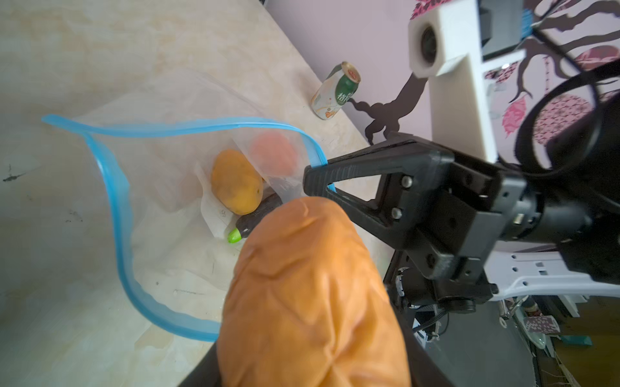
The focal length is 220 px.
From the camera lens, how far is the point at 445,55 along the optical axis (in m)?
0.11

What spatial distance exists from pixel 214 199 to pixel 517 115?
2.024 ft

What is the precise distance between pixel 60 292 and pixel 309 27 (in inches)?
27.59

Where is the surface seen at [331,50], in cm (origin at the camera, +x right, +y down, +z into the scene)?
(5.1, -35.5, 61.7)

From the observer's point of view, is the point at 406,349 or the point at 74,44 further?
the point at 74,44

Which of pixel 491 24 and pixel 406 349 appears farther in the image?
pixel 491 24

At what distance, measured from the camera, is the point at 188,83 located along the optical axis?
0.36m

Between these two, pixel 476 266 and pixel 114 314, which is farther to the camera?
pixel 114 314

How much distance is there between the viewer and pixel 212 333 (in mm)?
78

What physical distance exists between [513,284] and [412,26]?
35.6cm

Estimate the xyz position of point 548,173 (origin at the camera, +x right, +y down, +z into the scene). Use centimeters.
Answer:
(15.7, -0.6, 14.4)

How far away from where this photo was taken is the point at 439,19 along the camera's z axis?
0.358 feet

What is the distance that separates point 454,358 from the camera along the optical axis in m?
0.06

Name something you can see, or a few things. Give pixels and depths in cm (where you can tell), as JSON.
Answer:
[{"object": "zipper", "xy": [117, 200]}, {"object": "white label", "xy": [215, 215], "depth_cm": 28.2}]

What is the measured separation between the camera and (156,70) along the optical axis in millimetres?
333

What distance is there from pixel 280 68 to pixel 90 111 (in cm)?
36.8

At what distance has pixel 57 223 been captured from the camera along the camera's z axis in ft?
0.68

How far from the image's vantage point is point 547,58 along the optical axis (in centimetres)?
40.6
